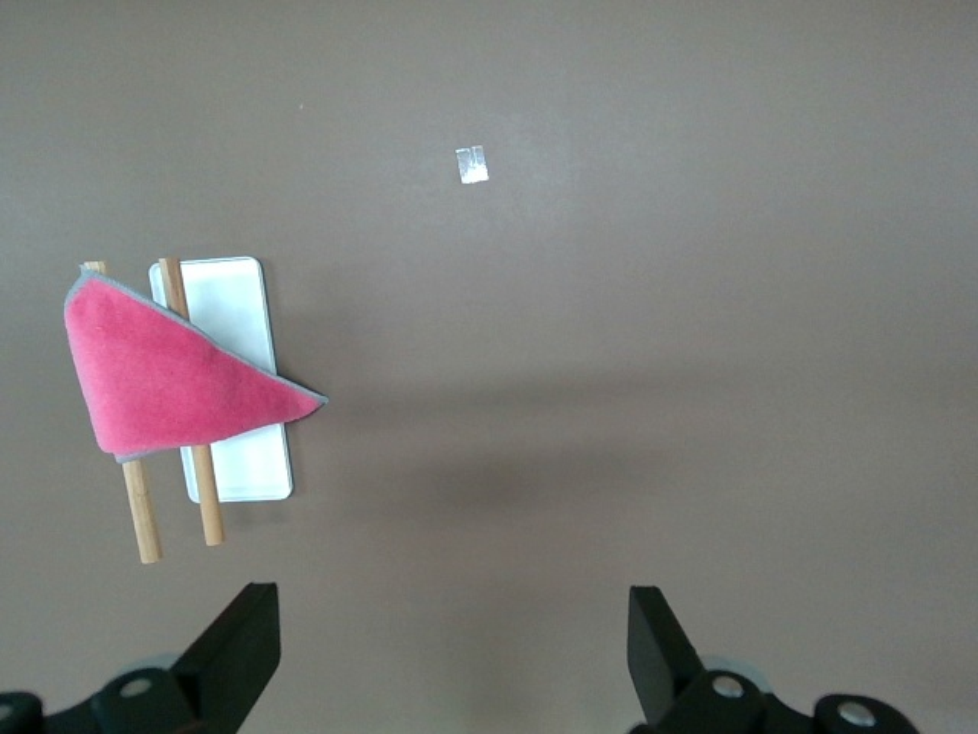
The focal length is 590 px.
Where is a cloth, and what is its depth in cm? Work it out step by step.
Pixel: (161, 389)
Opposite edges: (137, 456), (204, 334)
Apparent size = √((204 - 137)² + (456 - 334)²) = 139 px
Actual size ≈ 10.6 cm
Depth = focal length · actual size / apparent size = 590 · 10.6 / 139 = 45.0 cm
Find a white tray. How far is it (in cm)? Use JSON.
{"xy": [225, 289], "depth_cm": 56.0}
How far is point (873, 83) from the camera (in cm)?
51.0
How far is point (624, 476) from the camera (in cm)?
58.4
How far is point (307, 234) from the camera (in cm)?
55.2
